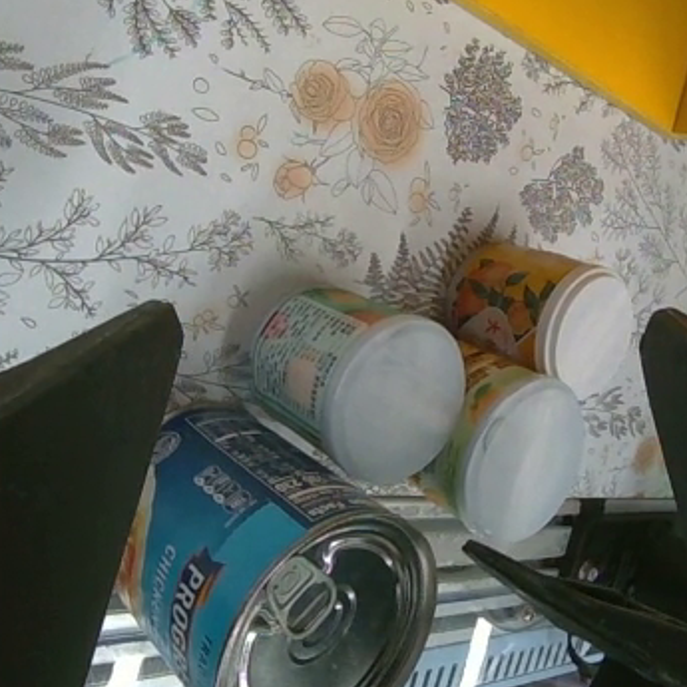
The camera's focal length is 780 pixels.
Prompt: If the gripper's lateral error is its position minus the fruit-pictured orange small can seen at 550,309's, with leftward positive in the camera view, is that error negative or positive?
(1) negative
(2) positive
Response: 2

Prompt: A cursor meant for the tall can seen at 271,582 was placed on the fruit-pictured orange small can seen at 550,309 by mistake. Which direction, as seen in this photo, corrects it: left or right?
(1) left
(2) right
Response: 1

